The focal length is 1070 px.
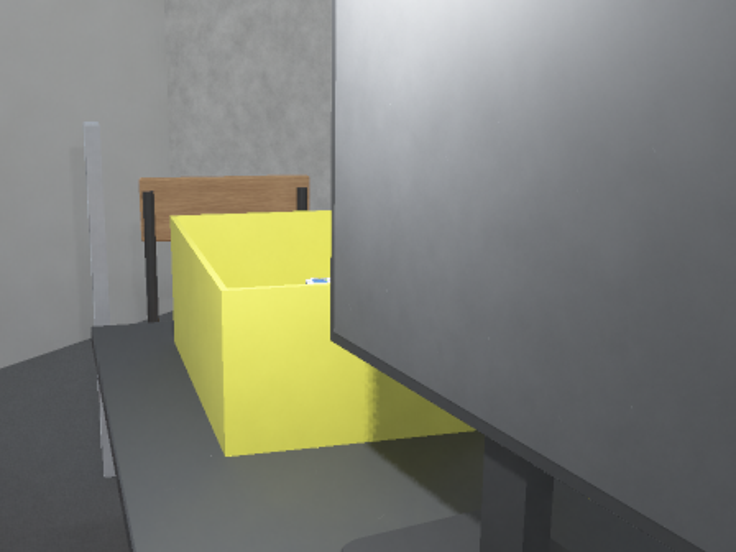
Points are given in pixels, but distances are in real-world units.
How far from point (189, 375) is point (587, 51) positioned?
0.776m

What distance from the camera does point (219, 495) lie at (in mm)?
973

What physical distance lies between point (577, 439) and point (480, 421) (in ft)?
0.381

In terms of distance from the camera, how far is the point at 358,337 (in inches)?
37.88

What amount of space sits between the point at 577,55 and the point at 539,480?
0.305m

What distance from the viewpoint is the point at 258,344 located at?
1.042m

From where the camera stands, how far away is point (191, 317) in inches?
49.03

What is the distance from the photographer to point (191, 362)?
4.169 ft

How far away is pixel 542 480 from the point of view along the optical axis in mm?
772

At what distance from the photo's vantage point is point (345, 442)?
1094 mm

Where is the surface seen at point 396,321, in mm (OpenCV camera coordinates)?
(24, 38, 896)

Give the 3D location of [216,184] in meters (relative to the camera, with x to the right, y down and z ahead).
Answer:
(-0.375, -0.224, 2.661)

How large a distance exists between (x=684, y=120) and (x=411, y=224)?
12.25 inches

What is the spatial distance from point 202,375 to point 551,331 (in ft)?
1.863

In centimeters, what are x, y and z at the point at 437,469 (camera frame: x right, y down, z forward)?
(6.8, 18.8, 103.6)

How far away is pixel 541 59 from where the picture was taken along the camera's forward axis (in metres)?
0.689

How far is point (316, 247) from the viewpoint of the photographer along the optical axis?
57.11 inches
